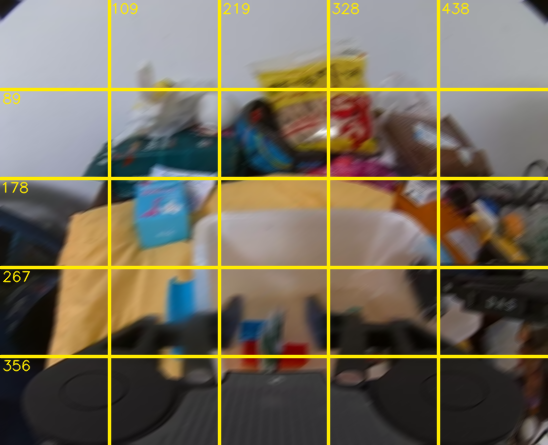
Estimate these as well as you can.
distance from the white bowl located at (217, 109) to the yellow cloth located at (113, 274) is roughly 0.361 m
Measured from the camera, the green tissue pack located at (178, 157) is 0.425 m away.
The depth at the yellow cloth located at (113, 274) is 0.290 m.
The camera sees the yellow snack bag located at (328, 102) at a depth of 0.459 m.
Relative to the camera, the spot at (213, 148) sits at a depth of 0.441 m.
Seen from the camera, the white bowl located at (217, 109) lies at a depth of 0.451 m.
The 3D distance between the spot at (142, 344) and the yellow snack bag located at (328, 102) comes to 0.528 m.
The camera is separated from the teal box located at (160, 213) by 0.329 m.
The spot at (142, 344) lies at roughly 0.071 m from the camera.
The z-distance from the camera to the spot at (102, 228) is 0.324 m.
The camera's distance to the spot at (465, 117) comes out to 0.574 m.
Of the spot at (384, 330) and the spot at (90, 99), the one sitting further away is the spot at (90, 99).
